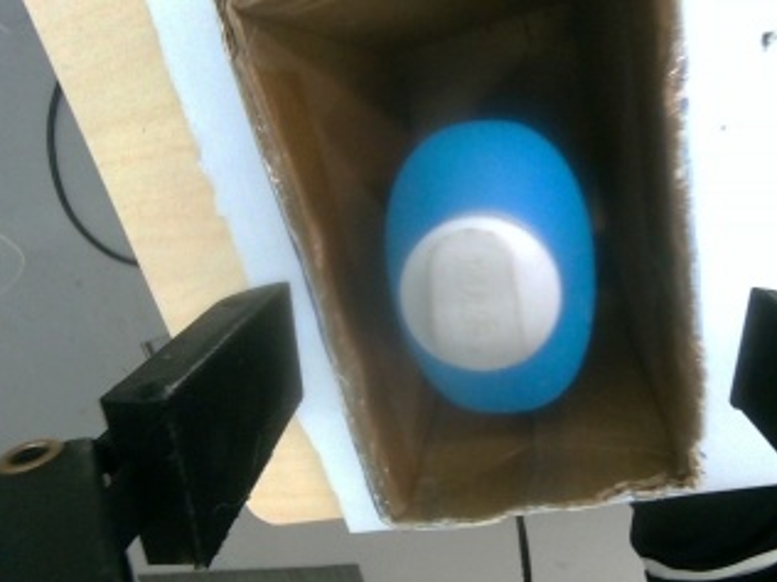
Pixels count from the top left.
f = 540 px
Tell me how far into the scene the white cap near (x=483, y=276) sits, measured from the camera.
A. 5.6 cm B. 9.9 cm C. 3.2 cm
B

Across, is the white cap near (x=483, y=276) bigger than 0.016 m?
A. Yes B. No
A

